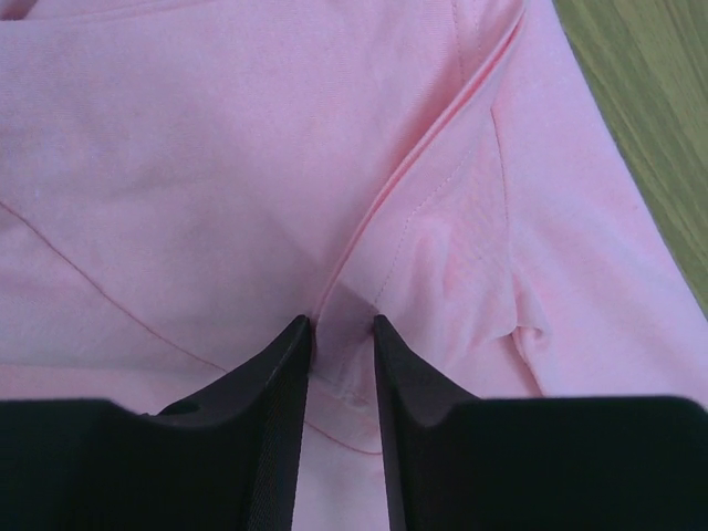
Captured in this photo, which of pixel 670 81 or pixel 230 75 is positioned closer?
pixel 230 75

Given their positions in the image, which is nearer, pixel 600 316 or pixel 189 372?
pixel 189 372

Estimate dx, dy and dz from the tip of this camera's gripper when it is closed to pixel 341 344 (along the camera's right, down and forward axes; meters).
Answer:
(0.000, 0.008, 0.009)

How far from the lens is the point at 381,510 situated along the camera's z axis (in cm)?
18.3

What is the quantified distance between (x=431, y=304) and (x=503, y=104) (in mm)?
79

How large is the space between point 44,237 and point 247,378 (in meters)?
0.09

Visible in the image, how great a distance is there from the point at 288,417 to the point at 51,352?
0.09m

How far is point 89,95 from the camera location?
12.4 cm

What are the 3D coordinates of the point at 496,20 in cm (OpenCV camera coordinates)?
(4.9, -8.7, 15.1)

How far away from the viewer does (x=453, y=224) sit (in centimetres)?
16.2

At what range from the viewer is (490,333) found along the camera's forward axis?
172 millimetres

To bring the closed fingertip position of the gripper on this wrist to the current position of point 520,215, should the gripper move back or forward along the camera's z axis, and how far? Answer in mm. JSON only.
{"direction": "forward", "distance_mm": 20}

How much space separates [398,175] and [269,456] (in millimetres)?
103

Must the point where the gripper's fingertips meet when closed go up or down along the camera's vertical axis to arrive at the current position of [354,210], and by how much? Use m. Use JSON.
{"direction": "up", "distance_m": 0.039}

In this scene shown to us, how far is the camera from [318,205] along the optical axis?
0.15 meters

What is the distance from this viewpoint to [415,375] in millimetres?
92

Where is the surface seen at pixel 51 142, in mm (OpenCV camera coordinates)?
(-87, -36, 123)

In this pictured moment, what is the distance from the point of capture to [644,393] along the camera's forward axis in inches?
8.07

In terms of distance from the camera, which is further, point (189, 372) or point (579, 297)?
point (579, 297)

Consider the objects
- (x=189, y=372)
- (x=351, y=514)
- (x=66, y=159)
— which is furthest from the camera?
(x=351, y=514)

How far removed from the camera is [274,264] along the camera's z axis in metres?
0.15

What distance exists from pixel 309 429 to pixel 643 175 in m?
0.18

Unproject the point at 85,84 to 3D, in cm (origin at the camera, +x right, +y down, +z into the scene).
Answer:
(-7.7, -5.3, 12.3)

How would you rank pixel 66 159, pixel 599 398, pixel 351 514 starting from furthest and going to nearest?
1. pixel 351 514
2. pixel 66 159
3. pixel 599 398

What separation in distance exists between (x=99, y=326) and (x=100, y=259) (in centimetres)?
2.1

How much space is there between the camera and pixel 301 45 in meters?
0.14

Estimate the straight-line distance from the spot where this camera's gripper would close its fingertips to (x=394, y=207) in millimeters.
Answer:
45
